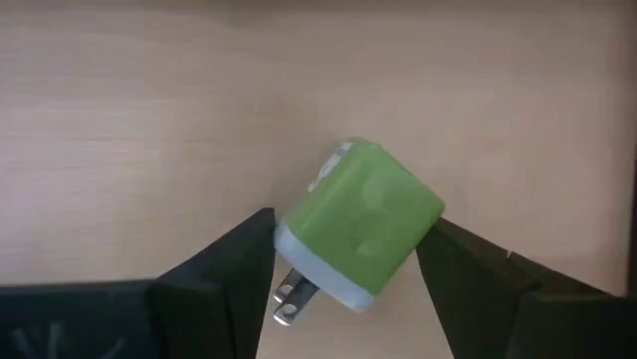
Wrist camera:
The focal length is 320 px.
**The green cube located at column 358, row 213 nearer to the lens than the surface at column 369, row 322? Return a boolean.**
true

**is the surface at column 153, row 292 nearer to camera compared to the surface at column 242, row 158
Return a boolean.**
true

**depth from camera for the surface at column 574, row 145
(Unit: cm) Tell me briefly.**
12.6 centimeters from the camera.

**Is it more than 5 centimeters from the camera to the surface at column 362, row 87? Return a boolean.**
true

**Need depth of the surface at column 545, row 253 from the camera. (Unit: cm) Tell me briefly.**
Estimated at 12.9 centimeters.

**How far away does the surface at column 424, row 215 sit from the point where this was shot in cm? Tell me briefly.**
Maybe 9.0 centimeters.

